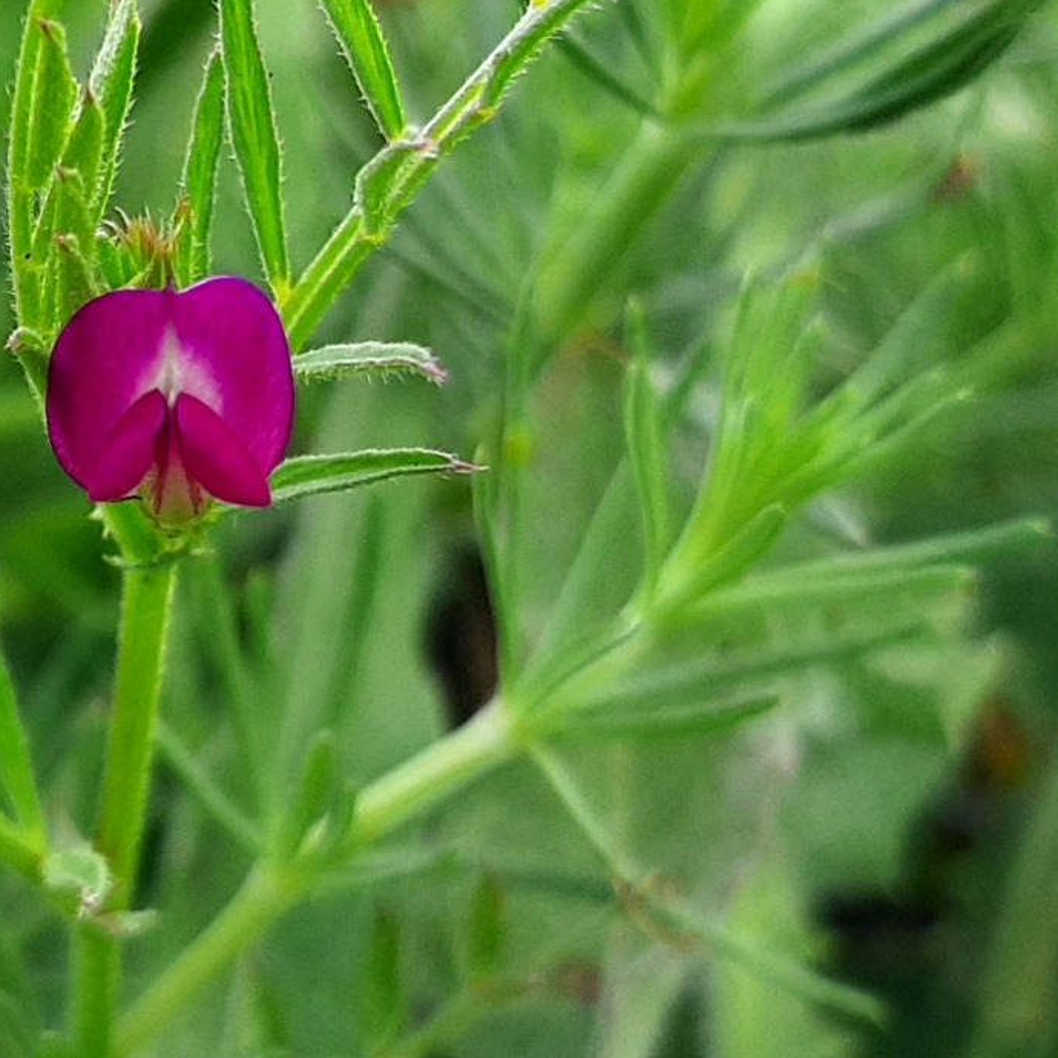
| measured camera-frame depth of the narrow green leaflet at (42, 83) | 14.6 cm. |
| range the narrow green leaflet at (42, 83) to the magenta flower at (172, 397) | 1.7 cm. |
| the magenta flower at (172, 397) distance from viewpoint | 14.4 cm. |
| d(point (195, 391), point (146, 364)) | 0.3 cm. |
